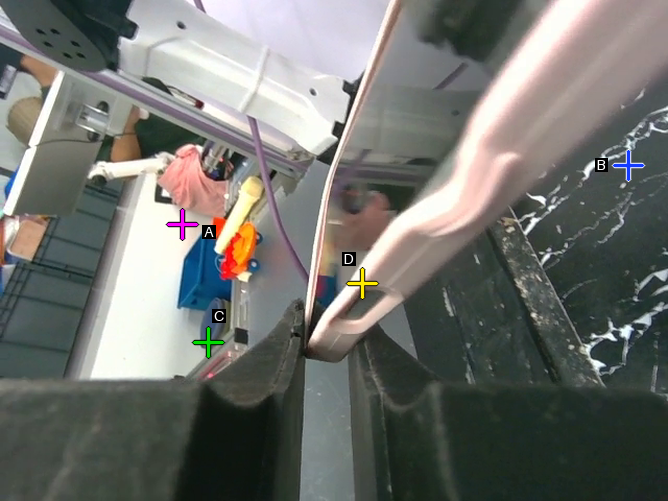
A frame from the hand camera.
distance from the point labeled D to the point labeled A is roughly 2.84 m
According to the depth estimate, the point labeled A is 2.72 m from the camera.
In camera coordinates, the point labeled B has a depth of 0.31 m.
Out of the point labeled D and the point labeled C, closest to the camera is the point labeled D.
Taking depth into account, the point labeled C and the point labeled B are 2.19 m apart.
